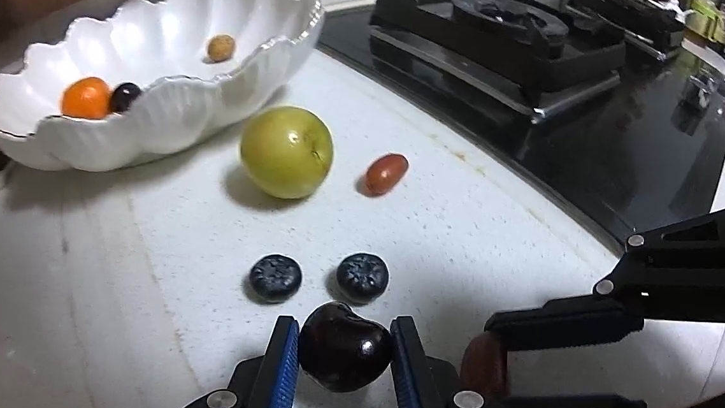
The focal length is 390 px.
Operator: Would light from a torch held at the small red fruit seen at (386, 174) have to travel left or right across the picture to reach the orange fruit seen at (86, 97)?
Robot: Left.
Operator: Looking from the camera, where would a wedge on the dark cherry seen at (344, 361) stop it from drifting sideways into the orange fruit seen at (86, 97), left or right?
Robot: Left.
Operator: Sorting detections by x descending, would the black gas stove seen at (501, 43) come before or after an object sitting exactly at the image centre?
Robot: Before.
